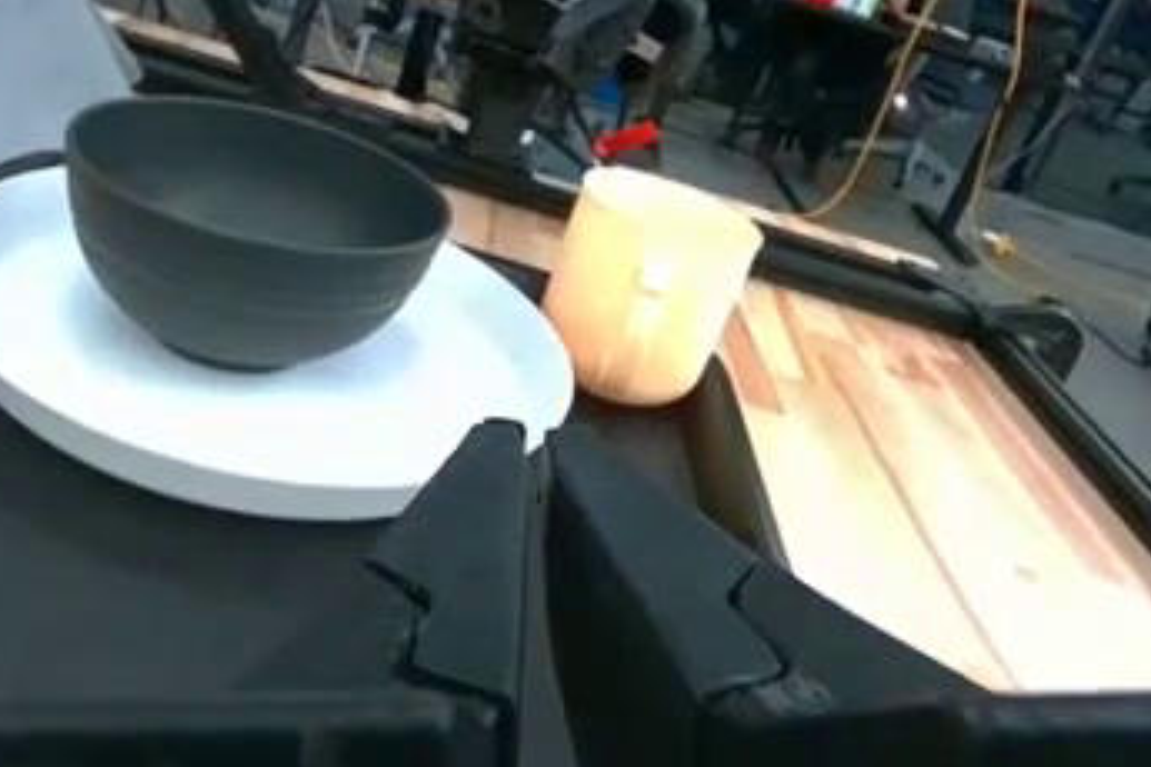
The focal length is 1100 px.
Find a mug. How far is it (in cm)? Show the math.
Pixel: (662, 241)
Opposite edges: (558, 261), (725, 320)
Apparent span = √((725 - 558)² + (320 - 261)²) = 177 px
Real span ≈ 7.9 cm
Depth = focal length · real span / apparent span = 1100 · 7.9 / 177 = 49.1 cm
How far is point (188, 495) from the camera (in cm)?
34.2
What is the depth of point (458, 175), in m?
0.717
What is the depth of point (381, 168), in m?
0.482
